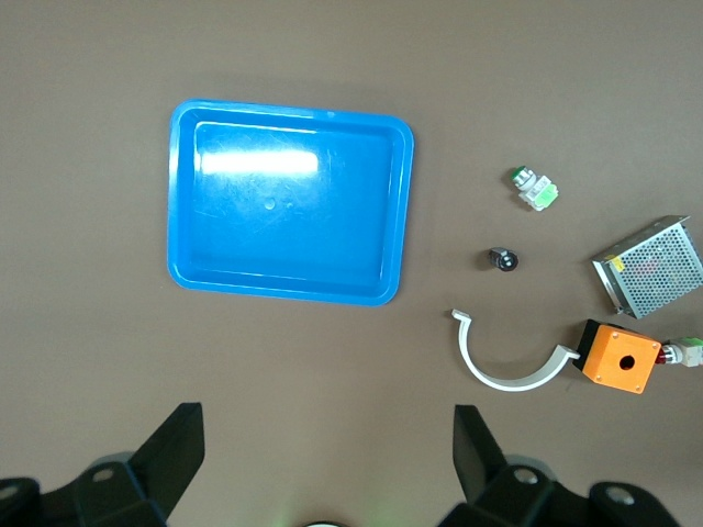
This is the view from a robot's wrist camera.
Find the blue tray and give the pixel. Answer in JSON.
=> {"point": [291, 203]}
